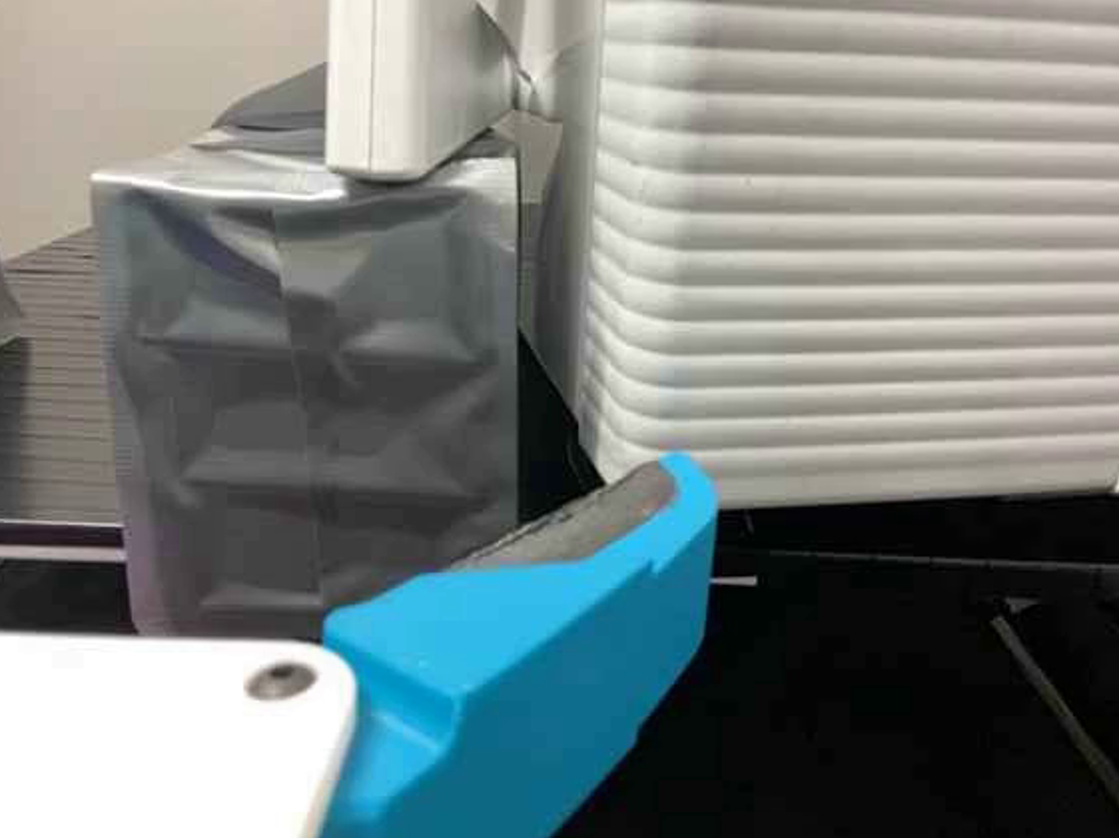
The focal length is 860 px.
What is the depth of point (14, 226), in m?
0.948
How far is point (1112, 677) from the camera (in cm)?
46.6
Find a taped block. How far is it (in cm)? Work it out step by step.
Location: (306, 406)
Edges: (108, 354), (517, 354)
Span in the image = 517 - 108 = 409 px
Physical span: about 9.8 cm
Depth = focal length * physical span / span in the image = 860 * 9.8 / 409 = 20.6 cm
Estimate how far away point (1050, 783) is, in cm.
43.2
